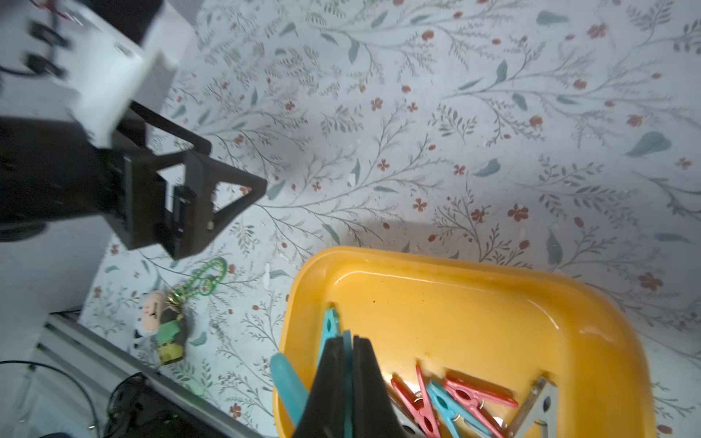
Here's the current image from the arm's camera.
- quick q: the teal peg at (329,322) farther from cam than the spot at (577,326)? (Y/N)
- Y
